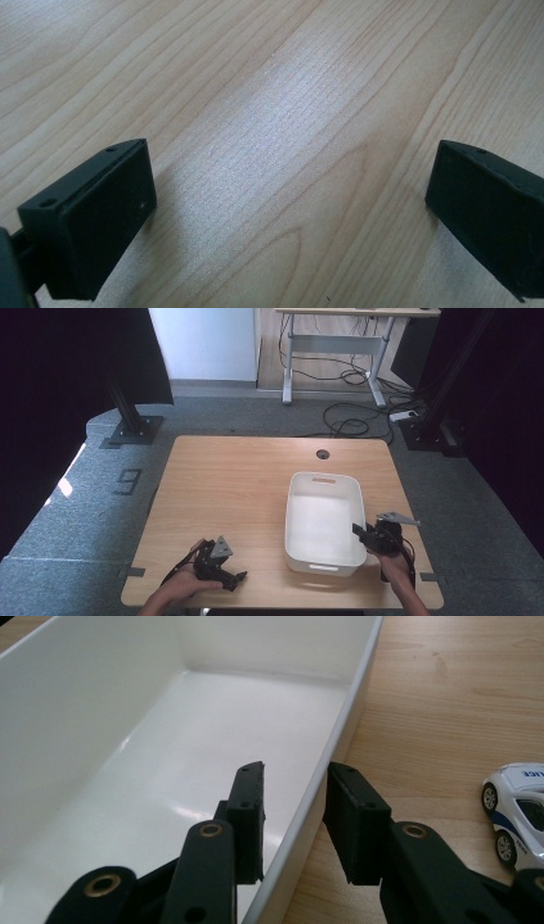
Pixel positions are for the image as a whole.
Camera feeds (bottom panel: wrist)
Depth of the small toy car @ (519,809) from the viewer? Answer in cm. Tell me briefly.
The depth is 12.7cm.
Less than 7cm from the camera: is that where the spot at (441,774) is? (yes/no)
no
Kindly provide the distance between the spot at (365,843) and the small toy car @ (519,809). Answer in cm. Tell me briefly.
My estimate is 10.4cm.
